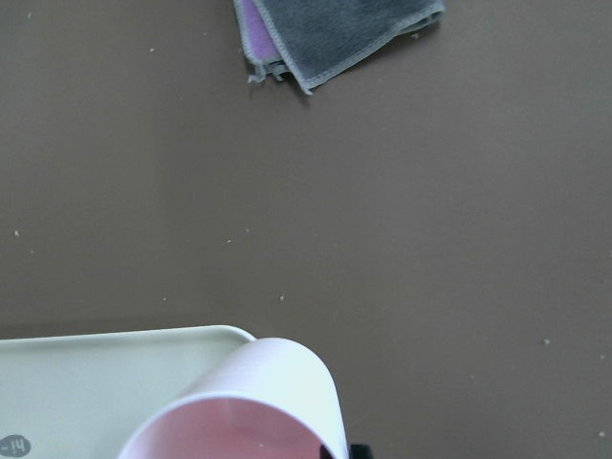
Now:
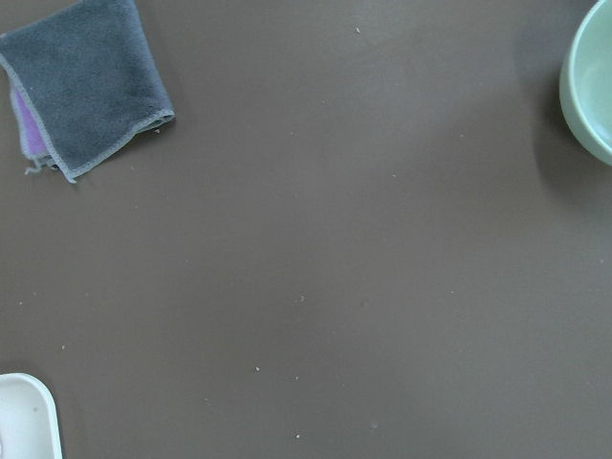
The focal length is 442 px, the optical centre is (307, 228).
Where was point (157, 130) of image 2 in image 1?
[416, 34]
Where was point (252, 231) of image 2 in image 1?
[541, 163]
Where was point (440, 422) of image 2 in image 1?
out of view
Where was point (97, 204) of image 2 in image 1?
[331, 124]
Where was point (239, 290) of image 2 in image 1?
[520, 237]
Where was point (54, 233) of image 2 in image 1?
[275, 158]
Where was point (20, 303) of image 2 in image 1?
[227, 242]
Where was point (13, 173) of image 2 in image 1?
[226, 85]
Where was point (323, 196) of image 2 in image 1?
out of view
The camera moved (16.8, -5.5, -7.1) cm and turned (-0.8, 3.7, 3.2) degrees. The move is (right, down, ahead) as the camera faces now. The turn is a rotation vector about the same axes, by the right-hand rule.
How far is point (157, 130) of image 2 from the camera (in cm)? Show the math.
In image 1: (416, 34)
Lens distortion: small
Without the rotation = (416, 34) rotated by (0.8, -3.7, -3.2) degrees = (376, 24)
Parallax in x = 376 − 157 = 219 px
Pixels from centre = 376 − 307 = 69 px
Depth = (focal length × move right − pixels from centre × move ahead) ÷ parallax = (442 × 16.8 − 69 × (-7.1)) ÷ 219 = (7425.6 − (-489.9)) ÷ 219 = 7915.5 ÷ 219 = 36.1 cm
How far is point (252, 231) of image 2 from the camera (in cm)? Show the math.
In image 1: (541, 163)
Lens distortion: small
Without the rotation = (541, 163) rotated by (0.8, -3.7, -3.2) degrees = (502, 147)
Parallax in x = 502 − 252 = 250 px
Pixels from centre = 502 − 307 = 195 px
Depth = (focal length × move right − pixels from centre × move ahead) ÷ parallax = (442 × 16.8 − 195 × (-7.1)) ÷ 250 = (7425.6 − (-1384.5)) ÷ 250 = 8810.1 ÷ 250 = 35.2 cm
